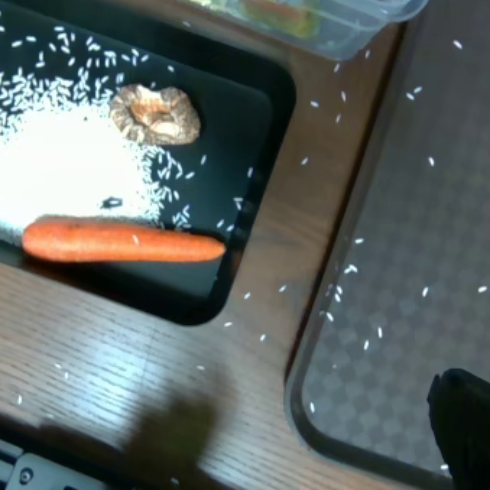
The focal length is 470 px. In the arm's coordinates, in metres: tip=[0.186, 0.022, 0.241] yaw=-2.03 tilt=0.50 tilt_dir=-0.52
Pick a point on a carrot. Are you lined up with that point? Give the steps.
Carrot: at (59, 239)
Where the gripper would land: (198, 290)
Error right in the picture ≈ -0.095 m
Error up in the picture ≈ 0.037 m
Picture right, in the arm's axes = (cos(yaw), sin(yaw)) = (cos(-2.03), sin(-2.03)) = (-0.443, -0.896)
Picture up, in the arm's axes = (-sin(yaw), cos(yaw)) = (0.896, -0.443)
Move = error right · picture right + error up · picture up = -0.095 · (-0.443, -0.896) + 0.037 · (0.896, -0.443) = (0.075, 0.069) m
Goal = tip + move = (0.186, 0.022) + (0.075, 0.069) = (0.261, 0.091) m
Distance to move = √(0.075² + 0.069²) = 0.102 m
Lined up (within 0.02 m)? 0.102 ≥ 0.02, so no
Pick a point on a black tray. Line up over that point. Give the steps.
Black tray: at (237, 84)
Where the gripper would land: (198, 290)
Error right in the picture ≈ 0.028 m
Error up in the picture ≈ 0.153 m
Picture right, in the arm's axes = (cos(yaw), sin(yaw)) = (cos(-2.03), sin(-2.03)) = (-0.443, -0.896)
Picture up, in the arm's axes = (-sin(yaw), cos(yaw)) = (0.896, -0.443)
Move = error right · picture right + error up · picture up = 0.028 · (-0.443, -0.896) + 0.153 · (0.896, -0.443) = (0.125, -0.093) m
Goal = tip + move = (0.186, 0.022) + (0.125, -0.093) = (0.311, -0.071) m
Distance to move = √(0.125² + (-0.093)²) = 0.156 m
Lined up to begin with (within 0.02 m)? 0.156 ≥ 0.02, so no
